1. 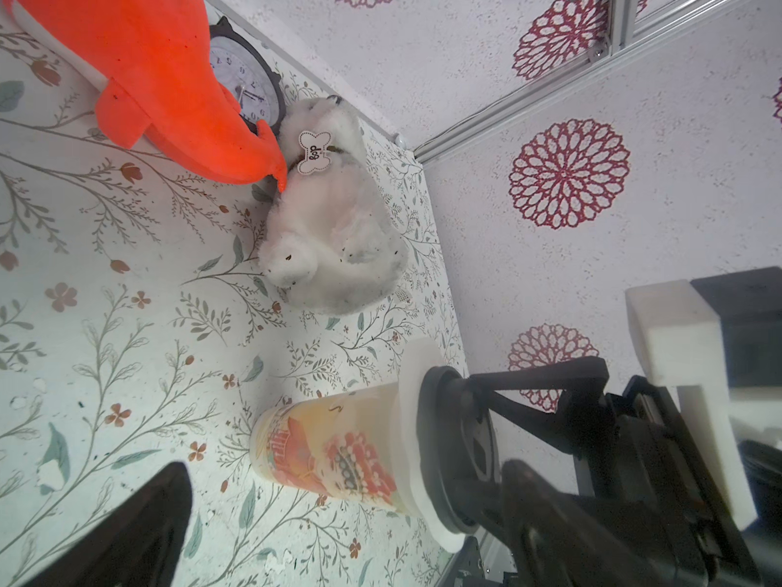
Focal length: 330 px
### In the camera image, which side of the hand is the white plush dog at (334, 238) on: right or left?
left

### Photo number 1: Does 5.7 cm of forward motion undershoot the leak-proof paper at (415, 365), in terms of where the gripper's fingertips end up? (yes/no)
yes

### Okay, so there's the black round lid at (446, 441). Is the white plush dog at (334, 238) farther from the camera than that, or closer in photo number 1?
farther

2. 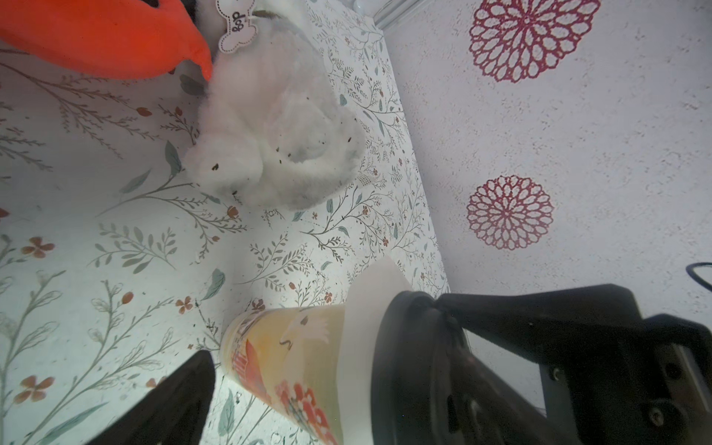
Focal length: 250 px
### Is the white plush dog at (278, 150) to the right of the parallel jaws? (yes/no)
no

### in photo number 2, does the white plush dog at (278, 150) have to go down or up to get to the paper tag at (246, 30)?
up

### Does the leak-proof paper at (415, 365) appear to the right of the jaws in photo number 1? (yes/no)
yes

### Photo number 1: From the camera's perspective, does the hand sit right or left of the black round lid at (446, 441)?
left

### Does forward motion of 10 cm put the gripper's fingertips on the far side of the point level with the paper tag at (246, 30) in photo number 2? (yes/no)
no

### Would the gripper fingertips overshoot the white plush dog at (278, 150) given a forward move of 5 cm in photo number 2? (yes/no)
no

